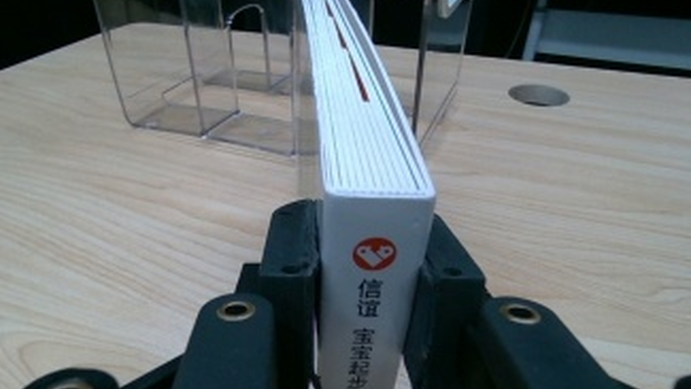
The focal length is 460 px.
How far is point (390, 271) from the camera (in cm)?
7.7
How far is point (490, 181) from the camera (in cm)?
29.6
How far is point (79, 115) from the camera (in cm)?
40.6
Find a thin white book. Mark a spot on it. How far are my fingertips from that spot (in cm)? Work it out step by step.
Where the fingertips would meet: pixel (350, 252), depth: about 11.2 cm
Thin white book: pixel (358, 130), depth: about 8.4 cm
Forward = object depth - fingertip depth = 8.4 - 11.2 = -2.8 cm
Right of the fingertips: about -0.1 cm
Down from the fingertips: about -2.4 cm
Distance = sqrt(forward^2 + right^2 + down^2) = sqrt((-2.8)^2 + (-0.1)^2 + (-2.4)^2) = 3.7 cm
